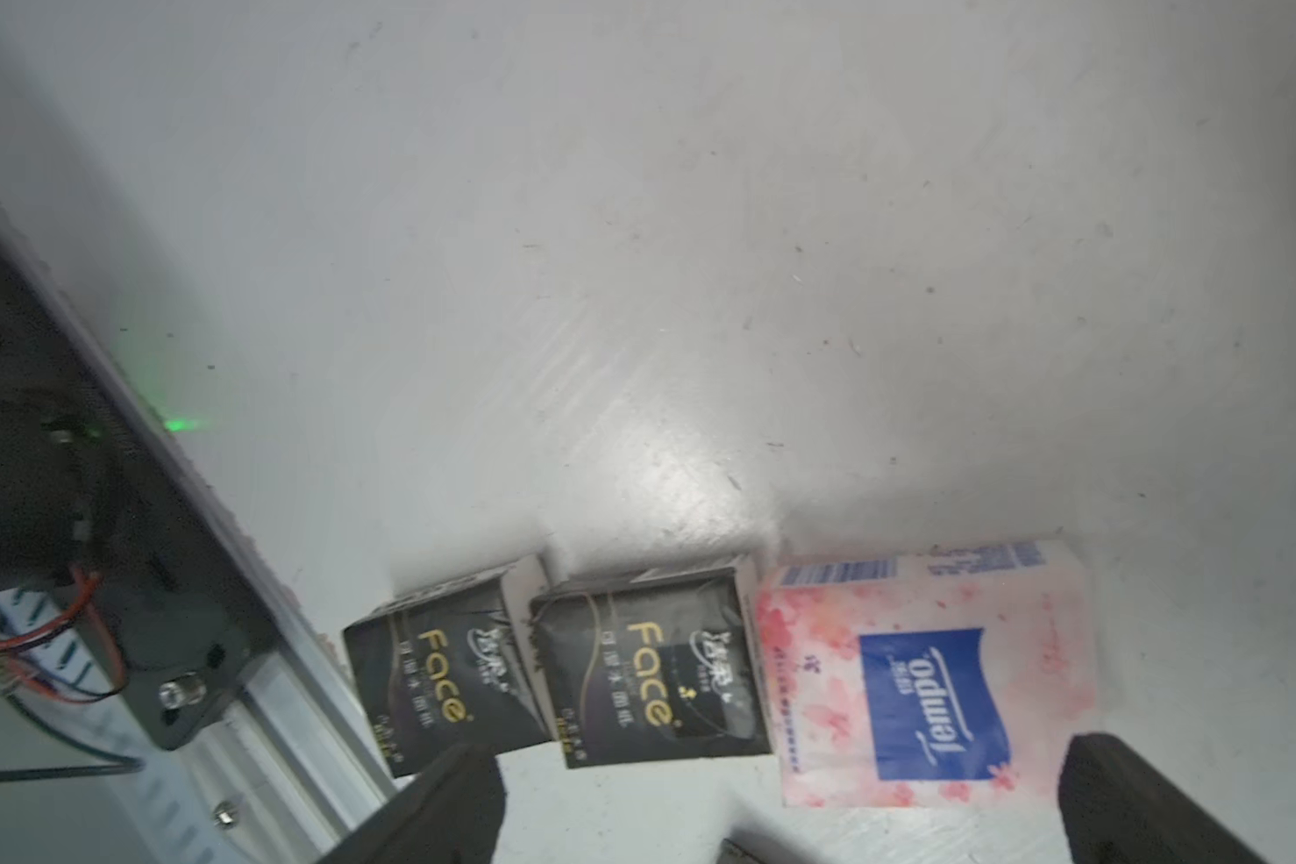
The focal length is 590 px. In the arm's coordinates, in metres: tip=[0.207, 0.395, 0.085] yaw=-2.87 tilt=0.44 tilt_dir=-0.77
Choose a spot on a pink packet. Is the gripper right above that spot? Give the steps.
Pink packet: pixel (929, 660)
Where the gripper would land: (795, 635)
Error right in the image ≈ 0.030 m
Error up in the image ≈ -0.002 m
Image right, in the arm's axes = (cos(yaw), sin(yaw)) = (cos(-2.87), sin(-2.87)) = (-0.963, -0.268)
Image up, in the arm's axes = (-sin(yaw), cos(yaw)) = (0.268, -0.963)
Move = error right × image right + error up × image up = 0.030 × (-0.963, -0.268) + (-0.002) × (0.268, -0.963) = (-0.029, -0.006) m
Goal = tip + move = (0.207, 0.395) + (-0.029, -0.006) = (0.178, 0.389) m
Length of the move = √((-0.029)² + (-0.006)²) = 0.030 m
Lined up (within 0.02 m)? 0.030 ≥ 0.02, so no
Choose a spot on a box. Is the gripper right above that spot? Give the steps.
Box: pixel (643, 646)
Where the gripper would land: (795, 635)
Error right in the image ≈ -0.039 m
Error up in the image ≈ -0.009 m
Image right, in the arm's axes = (cos(yaw), sin(yaw)) = (cos(-2.87), sin(-2.87)) = (-0.963, -0.268)
Image up, in the arm's axes = (-sin(yaw), cos(yaw)) = (0.268, -0.963)
Move = error right × image right + error up × image up = -0.039 × (-0.963, -0.268) + (-0.009) × (0.268, -0.963) = (0.035, 0.019) m
Goal = tip + move = (0.207, 0.395) + (0.035, 0.019) = (0.242, 0.414) m
Length of the move = √(0.035² + 0.019²) = 0.040 m
Lined up (within 0.02 m)? 0.040 ≥ 0.02, so no
